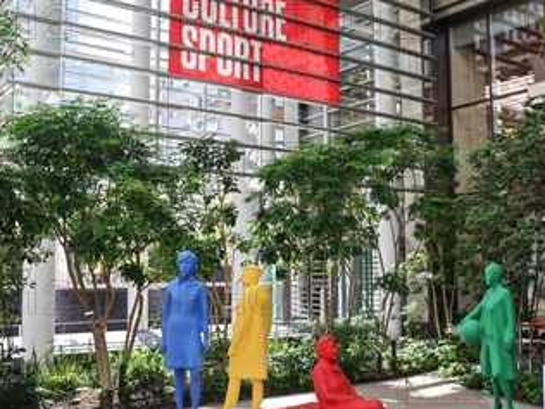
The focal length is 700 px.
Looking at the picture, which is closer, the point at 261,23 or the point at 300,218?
the point at 300,218

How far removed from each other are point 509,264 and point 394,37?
884 cm

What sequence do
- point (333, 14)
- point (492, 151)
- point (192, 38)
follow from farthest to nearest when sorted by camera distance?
point (333, 14), point (192, 38), point (492, 151)

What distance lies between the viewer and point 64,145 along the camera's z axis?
9984mm

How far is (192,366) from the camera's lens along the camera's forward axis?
6.93m

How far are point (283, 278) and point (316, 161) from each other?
2333mm

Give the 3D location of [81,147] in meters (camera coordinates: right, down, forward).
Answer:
(-2.59, -0.78, 9.88)

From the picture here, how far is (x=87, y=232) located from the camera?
984 cm

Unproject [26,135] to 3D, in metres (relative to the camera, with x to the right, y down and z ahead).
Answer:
(-3.28, -0.93, 9.79)

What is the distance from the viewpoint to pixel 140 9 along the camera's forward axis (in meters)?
13.1

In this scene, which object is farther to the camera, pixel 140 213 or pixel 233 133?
pixel 233 133

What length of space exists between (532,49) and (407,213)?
5.83 metres

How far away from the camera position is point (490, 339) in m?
7.66

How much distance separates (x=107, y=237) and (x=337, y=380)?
13.0 ft

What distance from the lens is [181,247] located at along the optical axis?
1025cm

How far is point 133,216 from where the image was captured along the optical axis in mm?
10117

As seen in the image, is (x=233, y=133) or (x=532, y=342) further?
(x=233, y=133)

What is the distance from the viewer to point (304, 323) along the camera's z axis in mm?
16239

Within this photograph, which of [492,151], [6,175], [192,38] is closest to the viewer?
[6,175]

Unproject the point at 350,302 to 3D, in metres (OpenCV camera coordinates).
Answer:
(1.57, 1.96, 13.79)

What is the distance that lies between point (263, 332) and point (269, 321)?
0.22m

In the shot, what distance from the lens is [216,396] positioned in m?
11.2

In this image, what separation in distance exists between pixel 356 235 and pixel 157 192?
4055 mm
